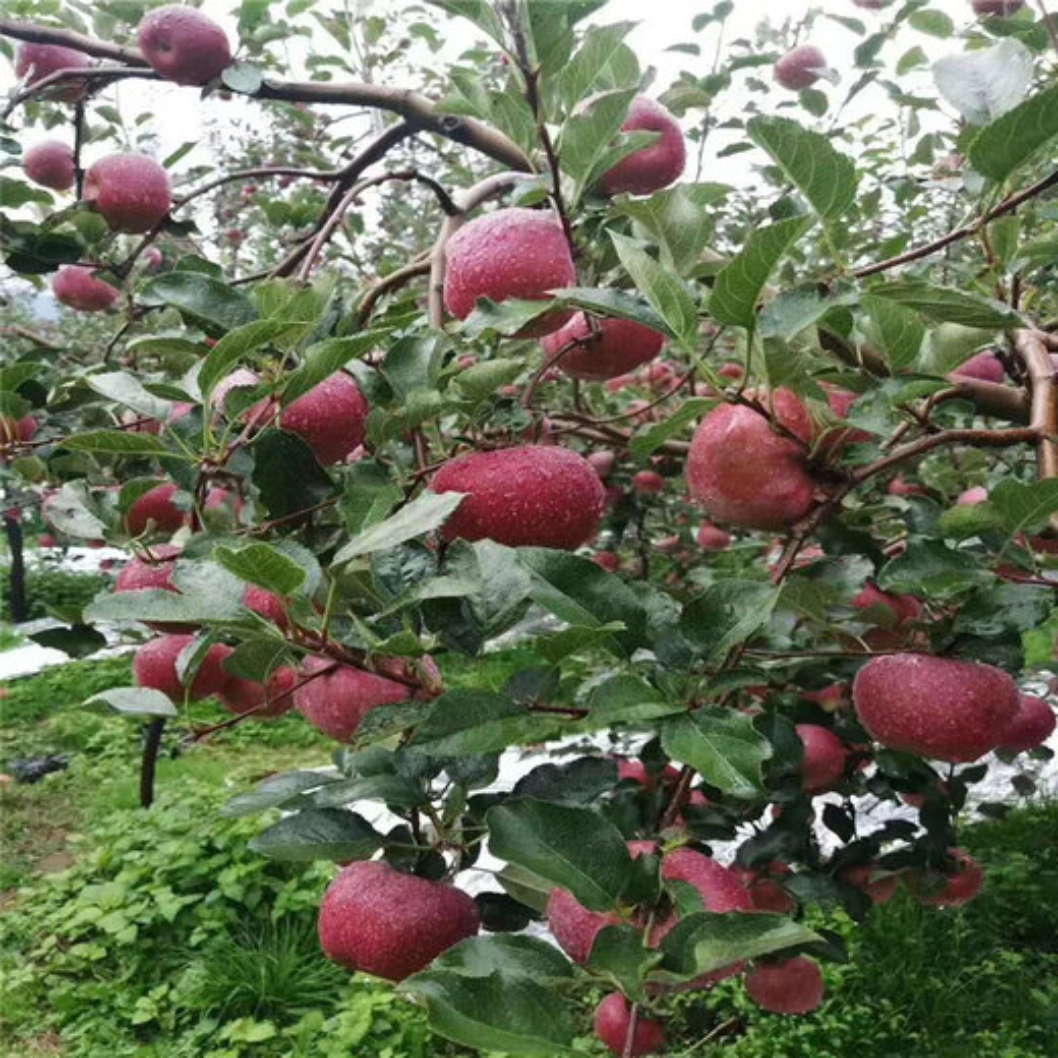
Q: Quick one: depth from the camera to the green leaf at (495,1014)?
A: 750 mm
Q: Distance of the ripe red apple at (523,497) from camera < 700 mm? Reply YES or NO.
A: NO
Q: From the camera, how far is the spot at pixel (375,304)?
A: 1104 mm
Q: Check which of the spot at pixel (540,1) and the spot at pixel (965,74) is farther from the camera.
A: The spot at pixel (965,74)
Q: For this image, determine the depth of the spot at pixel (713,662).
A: 917 mm
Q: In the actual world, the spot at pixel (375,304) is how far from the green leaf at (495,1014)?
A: 501 mm
